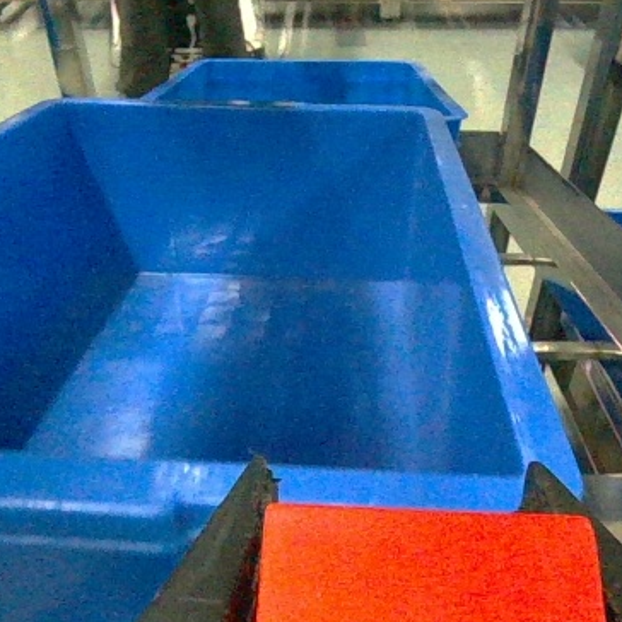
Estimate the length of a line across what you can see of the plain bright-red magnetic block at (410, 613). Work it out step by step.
Physical span ≈ 3.6 cm
Edge pixels: (258, 613), (604, 613)
Span in the image = 604 − 258 = 346 px
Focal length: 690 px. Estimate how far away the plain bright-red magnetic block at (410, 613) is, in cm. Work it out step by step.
Depth = focal length × physical span / span in the image = 690 × 3.6 / 346 = 7.2 cm
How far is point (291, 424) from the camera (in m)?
0.50
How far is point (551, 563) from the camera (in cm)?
7.5
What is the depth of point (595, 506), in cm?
44.8
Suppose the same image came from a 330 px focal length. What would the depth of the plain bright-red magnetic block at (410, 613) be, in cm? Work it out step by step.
Depth = focal length × physical span / span in the image = 330 × 3.6 / 346 = 3.4 cm
